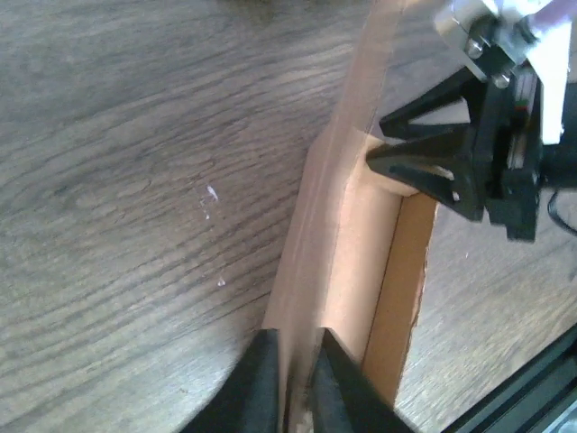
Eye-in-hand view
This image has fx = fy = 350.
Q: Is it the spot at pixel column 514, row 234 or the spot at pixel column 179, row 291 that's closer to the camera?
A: the spot at pixel column 514, row 234
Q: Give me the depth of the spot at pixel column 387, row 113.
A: 299 millimeters
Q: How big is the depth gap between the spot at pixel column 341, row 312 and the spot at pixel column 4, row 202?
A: 52 millimeters
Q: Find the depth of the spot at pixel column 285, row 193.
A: 267 millimeters
